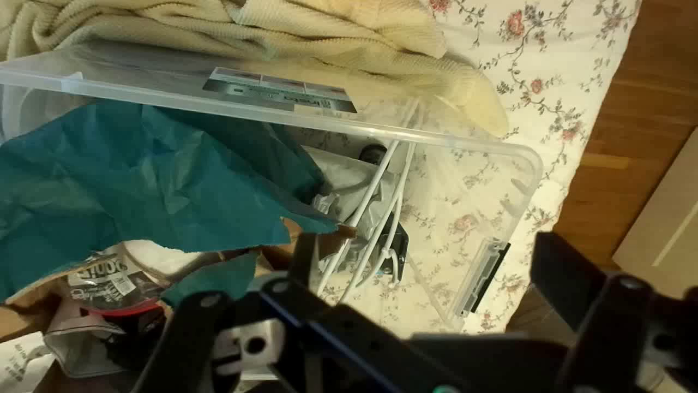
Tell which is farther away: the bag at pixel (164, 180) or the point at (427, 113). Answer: The point at (427, 113) lies farther out.
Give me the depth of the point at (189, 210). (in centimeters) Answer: Somewhere near 36.3 cm.
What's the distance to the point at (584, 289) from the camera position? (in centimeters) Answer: Close to 12.6 cm.
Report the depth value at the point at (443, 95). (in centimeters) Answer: I'd estimate 62.0 cm.
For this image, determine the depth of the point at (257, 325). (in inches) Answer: Roughly 4.4 in from the viewpoint.
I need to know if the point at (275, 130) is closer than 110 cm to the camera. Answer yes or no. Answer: yes
